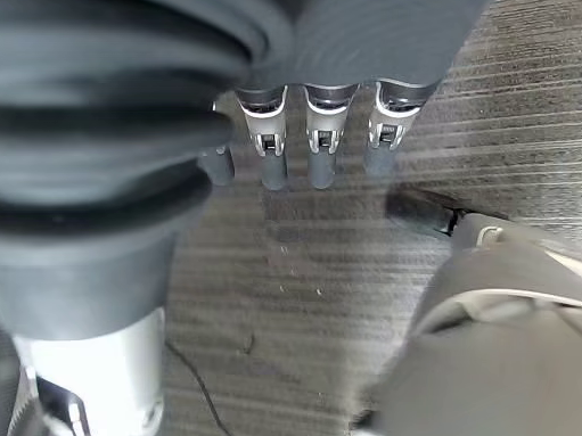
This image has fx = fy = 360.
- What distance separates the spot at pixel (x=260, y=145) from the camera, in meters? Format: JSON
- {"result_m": 0.171}
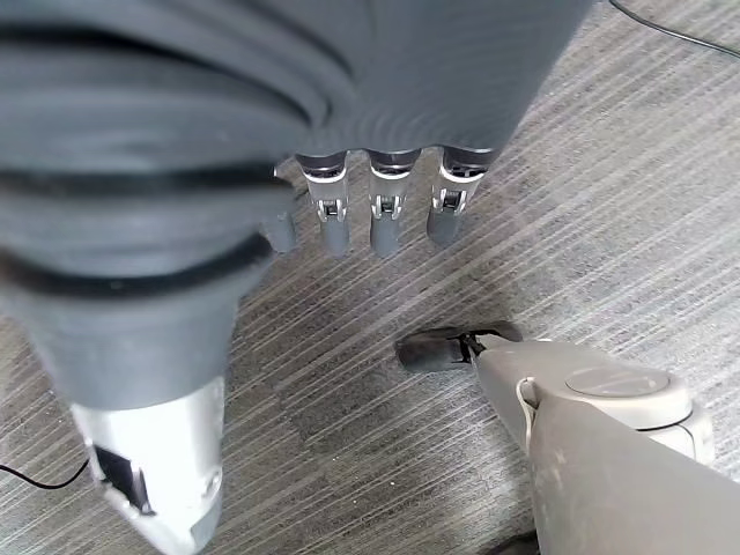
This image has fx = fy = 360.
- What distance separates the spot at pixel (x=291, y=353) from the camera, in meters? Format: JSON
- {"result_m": 0.590}
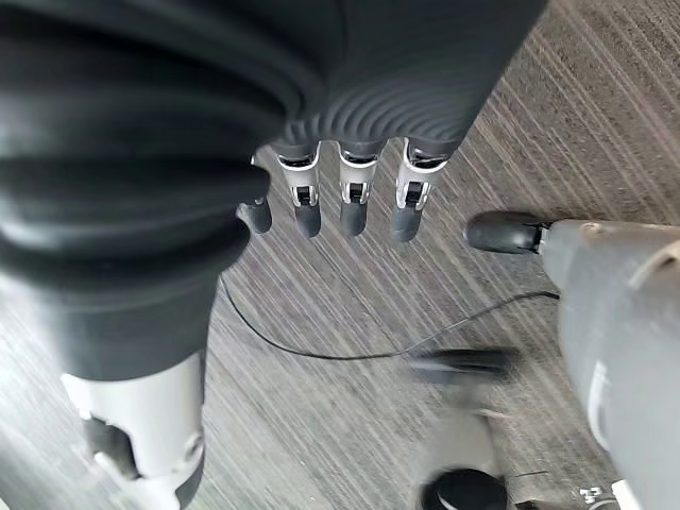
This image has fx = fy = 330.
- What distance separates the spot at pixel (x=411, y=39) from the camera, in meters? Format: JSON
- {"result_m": 0.061}
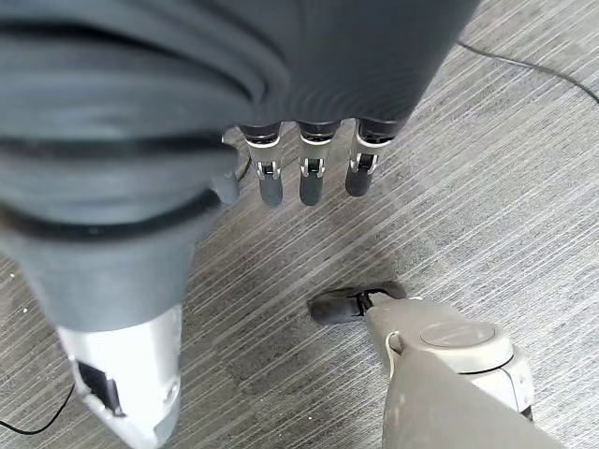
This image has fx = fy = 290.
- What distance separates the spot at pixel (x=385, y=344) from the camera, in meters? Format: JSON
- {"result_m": 0.292}
